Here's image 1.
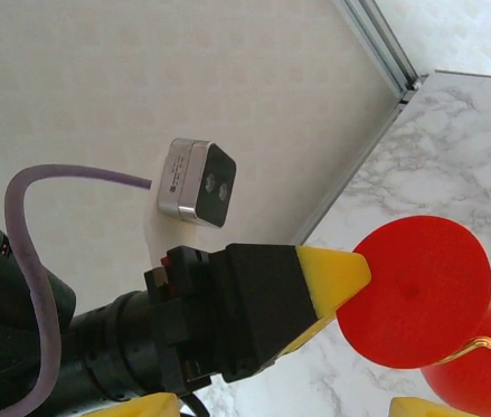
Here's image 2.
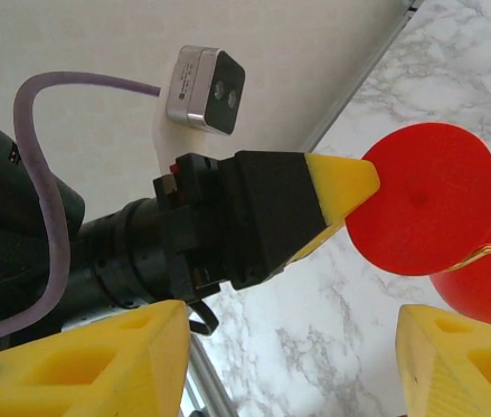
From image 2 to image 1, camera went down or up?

up

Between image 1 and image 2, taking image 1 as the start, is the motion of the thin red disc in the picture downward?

no

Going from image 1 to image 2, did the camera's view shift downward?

yes

